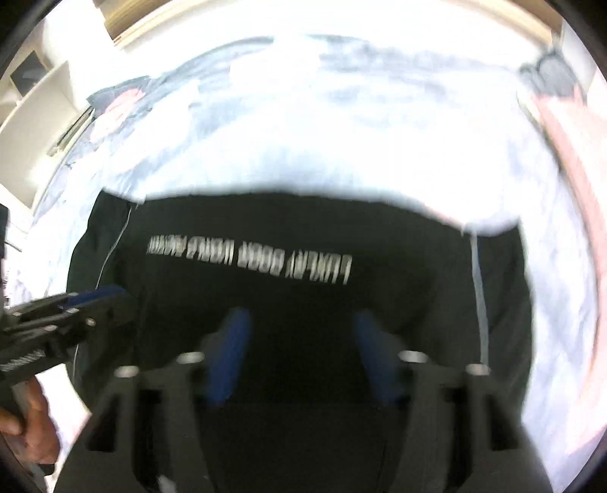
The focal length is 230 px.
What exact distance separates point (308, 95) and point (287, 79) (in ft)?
0.273

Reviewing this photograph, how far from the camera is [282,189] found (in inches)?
10.18

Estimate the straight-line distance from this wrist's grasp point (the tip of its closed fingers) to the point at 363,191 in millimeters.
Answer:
168

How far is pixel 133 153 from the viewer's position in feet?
1.181

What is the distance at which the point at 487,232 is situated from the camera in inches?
7.93

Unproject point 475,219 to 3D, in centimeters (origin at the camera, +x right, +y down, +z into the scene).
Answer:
(19.8, -3.8, 20.9)

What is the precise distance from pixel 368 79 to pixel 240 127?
0.244m

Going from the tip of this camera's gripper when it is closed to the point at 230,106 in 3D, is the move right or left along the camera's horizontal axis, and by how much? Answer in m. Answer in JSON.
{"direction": "left", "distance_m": 0.127}

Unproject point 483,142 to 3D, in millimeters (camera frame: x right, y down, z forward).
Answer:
(281, -171, 245)

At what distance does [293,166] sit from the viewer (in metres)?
0.269

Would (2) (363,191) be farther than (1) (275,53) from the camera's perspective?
No

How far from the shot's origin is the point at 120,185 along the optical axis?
12.99 inches

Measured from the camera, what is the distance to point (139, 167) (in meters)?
0.334

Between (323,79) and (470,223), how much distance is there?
34.7cm

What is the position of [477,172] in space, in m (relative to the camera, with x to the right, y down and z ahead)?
(0.234, -0.107, 0.230)

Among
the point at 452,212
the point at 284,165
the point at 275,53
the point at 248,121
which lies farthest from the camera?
the point at 275,53

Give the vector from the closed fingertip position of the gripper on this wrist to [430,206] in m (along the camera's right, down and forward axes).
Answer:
(0.142, -0.088, 0.095)

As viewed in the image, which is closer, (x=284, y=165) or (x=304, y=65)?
(x=284, y=165)

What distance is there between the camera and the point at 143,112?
438 millimetres

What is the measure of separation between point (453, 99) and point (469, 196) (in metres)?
0.227

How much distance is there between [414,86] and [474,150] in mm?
168

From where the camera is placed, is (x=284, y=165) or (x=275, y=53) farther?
(x=275, y=53)

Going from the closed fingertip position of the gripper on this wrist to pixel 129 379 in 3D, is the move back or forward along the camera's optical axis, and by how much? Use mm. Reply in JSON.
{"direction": "back", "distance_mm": 73}

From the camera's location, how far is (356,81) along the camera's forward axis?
325 millimetres

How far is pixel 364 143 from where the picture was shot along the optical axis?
27.2 cm

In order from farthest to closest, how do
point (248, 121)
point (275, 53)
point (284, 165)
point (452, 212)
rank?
point (275, 53)
point (248, 121)
point (284, 165)
point (452, 212)

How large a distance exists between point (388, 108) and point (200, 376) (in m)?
0.387
